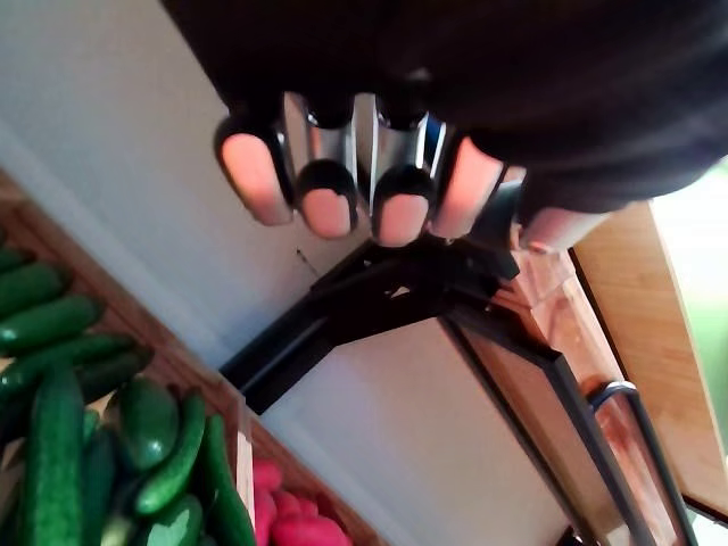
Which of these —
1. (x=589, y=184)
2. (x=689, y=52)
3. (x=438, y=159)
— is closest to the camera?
(x=689, y=52)

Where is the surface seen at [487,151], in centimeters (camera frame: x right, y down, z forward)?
(2.3, -2.7, 7.0)

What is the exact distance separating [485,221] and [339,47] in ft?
0.220

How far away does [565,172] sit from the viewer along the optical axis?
68 millimetres

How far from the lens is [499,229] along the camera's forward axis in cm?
10.8

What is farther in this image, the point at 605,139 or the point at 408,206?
the point at 408,206

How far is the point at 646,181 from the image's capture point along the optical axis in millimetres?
62

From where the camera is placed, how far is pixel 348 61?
2.37 inches

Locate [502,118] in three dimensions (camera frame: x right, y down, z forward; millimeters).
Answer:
(22, -28, 59)

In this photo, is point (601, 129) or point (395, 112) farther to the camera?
point (395, 112)

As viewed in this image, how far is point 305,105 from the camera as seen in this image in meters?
0.085

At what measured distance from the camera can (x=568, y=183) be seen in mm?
71

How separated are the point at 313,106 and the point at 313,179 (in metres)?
0.017

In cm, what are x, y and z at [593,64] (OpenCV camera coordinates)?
(2.9, -2.9, 4.6)

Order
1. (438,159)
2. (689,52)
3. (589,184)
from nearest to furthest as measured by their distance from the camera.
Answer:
(689,52) < (589,184) < (438,159)

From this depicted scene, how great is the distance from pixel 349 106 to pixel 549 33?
0.169 ft

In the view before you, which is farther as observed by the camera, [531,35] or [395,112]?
[395,112]

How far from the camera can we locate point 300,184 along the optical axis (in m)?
0.092

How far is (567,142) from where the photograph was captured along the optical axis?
59mm

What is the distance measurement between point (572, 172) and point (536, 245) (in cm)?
2.8

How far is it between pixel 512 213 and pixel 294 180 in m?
0.063

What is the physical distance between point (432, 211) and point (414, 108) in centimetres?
3.0

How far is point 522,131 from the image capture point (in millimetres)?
61
